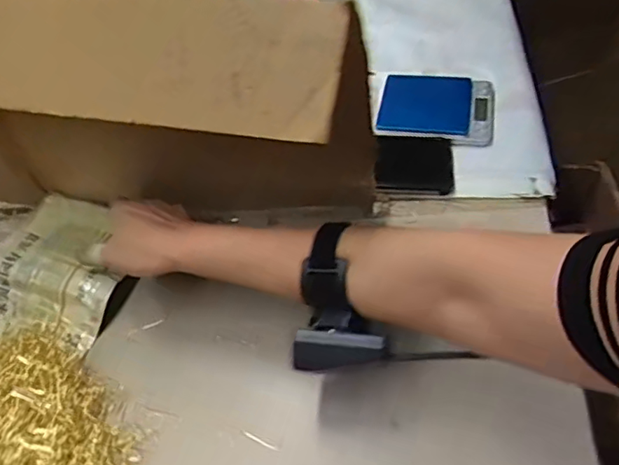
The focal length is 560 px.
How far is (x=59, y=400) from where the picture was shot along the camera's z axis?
0.453 m

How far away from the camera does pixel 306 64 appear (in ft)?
1.137

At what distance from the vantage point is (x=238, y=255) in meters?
0.429

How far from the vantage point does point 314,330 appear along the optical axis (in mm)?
400

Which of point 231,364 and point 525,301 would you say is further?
point 231,364

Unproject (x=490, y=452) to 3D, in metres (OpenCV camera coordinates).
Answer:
(0.134, 0.163, 0.414)

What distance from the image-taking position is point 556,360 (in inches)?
13.19

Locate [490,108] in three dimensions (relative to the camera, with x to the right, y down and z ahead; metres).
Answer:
(0.208, -0.143, 0.642)

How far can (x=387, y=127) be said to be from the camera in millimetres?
617

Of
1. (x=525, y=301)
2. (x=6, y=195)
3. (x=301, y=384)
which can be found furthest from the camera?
(x=6, y=195)

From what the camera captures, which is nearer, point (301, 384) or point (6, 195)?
point (301, 384)

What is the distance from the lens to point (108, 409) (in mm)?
464

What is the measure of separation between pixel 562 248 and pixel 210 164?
13.39 inches

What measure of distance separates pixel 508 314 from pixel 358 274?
0.098m

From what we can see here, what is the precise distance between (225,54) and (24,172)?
36.5cm

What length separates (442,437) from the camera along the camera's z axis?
16.62 inches

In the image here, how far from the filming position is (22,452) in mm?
423

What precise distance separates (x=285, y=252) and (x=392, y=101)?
0.307 metres

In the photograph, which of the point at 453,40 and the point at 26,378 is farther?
the point at 453,40

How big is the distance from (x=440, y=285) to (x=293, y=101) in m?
0.150

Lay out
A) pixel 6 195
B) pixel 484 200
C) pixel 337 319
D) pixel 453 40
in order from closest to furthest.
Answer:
pixel 337 319 < pixel 484 200 < pixel 6 195 < pixel 453 40

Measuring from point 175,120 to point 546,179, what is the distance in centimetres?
37.2

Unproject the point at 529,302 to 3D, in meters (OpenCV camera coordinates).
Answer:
(0.134, 0.043, 0.339)
